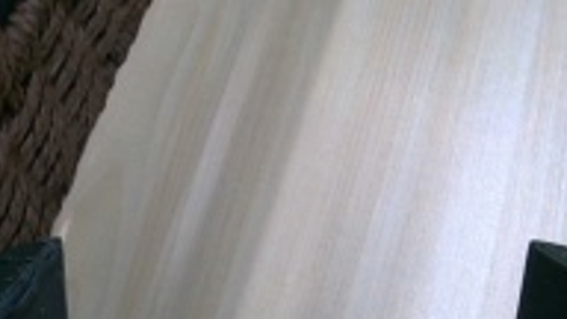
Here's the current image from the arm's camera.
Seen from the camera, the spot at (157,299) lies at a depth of twenty centimetres.
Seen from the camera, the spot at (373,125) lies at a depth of twenty-three centimetres.
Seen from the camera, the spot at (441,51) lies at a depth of twenty-four centimetres.
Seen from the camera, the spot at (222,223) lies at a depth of twenty-two centimetres.
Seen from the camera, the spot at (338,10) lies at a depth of twenty-five centimetres.
